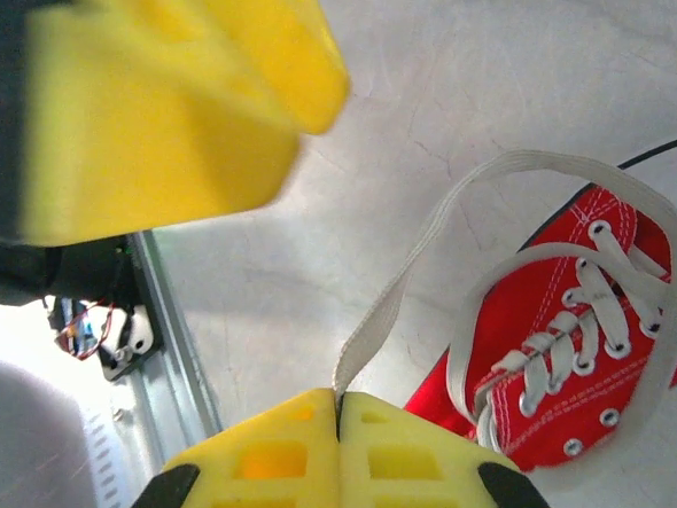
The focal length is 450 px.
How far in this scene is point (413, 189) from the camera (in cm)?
28.9

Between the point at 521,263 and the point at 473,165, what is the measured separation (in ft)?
0.261

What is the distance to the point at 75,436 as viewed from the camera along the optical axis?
1.316ft

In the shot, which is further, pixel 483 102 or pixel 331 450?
pixel 483 102

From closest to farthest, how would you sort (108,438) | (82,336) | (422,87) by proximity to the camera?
(422,87)
(108,438)
(82,336)

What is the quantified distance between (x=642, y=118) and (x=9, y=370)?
59.6 cm

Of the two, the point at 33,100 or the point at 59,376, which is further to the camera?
the point at 59,376

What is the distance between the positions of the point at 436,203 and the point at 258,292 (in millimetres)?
144

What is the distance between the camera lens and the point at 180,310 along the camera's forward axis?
0.370 meters

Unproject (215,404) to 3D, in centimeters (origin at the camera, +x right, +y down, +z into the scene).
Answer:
(-9.1, 11.1, 33.3)

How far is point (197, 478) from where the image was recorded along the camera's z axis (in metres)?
0.061

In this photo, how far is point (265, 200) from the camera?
74 millimetres

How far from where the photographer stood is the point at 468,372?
0.201 m

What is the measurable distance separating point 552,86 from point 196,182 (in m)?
0.258

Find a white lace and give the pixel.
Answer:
(388, 303)

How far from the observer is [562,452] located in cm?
18.6

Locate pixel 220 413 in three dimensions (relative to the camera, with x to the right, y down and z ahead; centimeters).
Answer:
(-8.6, 11.7, 32.9)

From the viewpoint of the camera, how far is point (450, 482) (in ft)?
0.200
